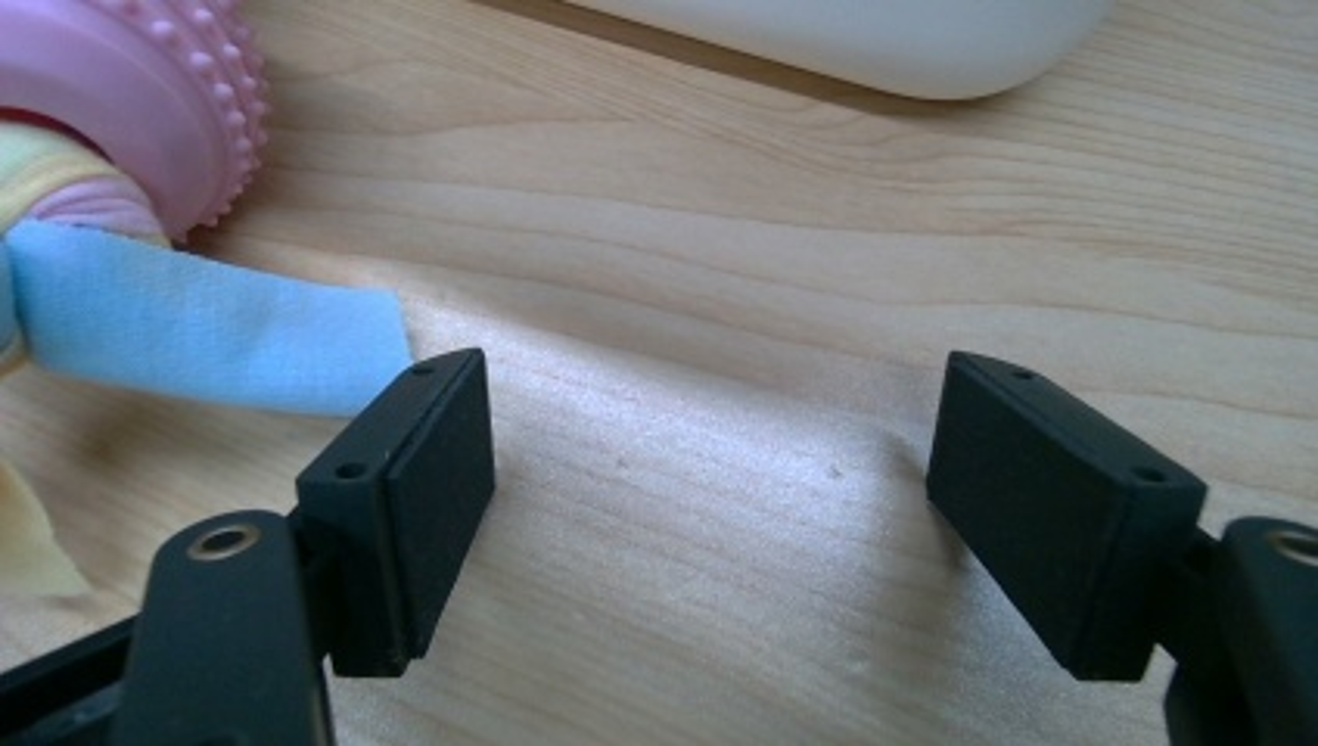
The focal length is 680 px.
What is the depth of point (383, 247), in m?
0.126
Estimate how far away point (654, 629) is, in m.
0.093
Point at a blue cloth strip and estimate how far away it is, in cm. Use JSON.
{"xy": [144, 318], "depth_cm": 8.9}
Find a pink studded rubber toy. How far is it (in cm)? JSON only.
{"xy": [135, 69], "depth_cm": 9.3}
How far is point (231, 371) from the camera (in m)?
0.095
